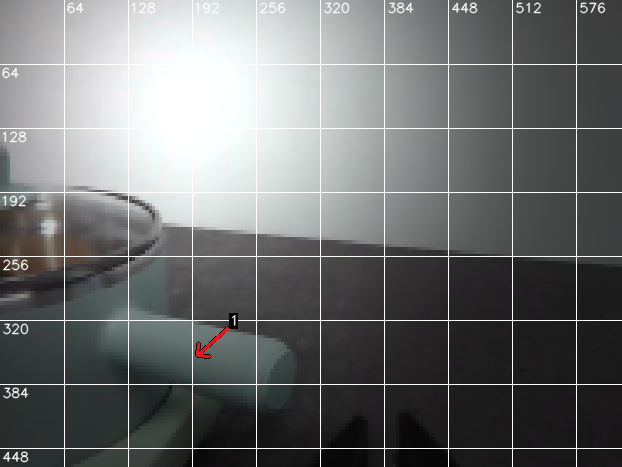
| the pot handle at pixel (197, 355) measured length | 9 centimetres |
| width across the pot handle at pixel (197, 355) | 3 centimetres |
